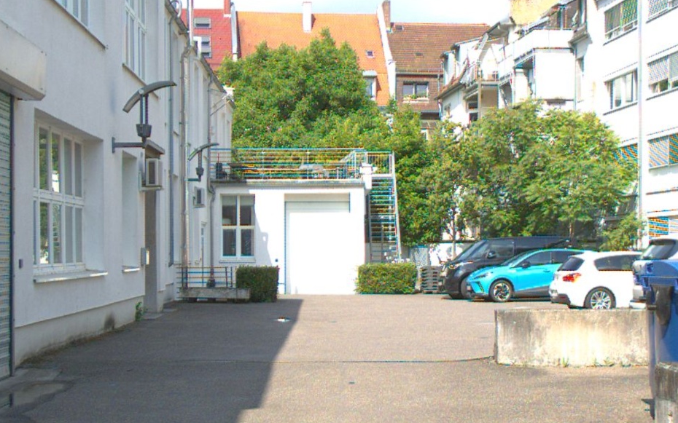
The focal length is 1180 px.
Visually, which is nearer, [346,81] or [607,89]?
[607,89]

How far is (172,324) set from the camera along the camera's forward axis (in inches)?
876

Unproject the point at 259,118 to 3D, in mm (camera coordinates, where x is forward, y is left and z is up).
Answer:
(71383, 4827, 5364)

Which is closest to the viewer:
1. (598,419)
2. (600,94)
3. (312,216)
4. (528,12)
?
(598,419)

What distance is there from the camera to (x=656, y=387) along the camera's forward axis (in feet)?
24.4

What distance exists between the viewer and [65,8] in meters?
18.7

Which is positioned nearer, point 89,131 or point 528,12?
point 89,131

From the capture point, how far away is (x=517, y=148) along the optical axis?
170 ft

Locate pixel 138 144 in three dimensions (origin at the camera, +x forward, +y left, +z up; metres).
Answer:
(23.69, 4.05, 1.29)

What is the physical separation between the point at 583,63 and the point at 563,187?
35.0 ft

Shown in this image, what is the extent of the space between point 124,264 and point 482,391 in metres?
11.1

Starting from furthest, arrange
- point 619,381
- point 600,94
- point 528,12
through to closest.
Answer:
point 528,12, point 600,94, point 619,381

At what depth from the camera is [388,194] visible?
51.5 meters

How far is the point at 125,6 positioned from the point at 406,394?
12.3m

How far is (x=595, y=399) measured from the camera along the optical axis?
37.7 ft

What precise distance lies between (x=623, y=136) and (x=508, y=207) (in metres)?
6.09

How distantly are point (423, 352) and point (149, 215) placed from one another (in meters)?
12.6

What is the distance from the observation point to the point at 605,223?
54.8 meters

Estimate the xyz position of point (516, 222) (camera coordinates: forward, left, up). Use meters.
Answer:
(51.52, -7.72, -0.47)

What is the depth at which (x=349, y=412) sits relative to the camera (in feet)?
36.1

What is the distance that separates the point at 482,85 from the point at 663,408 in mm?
64682

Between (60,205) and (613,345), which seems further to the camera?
(60,205)

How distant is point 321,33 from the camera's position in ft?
256
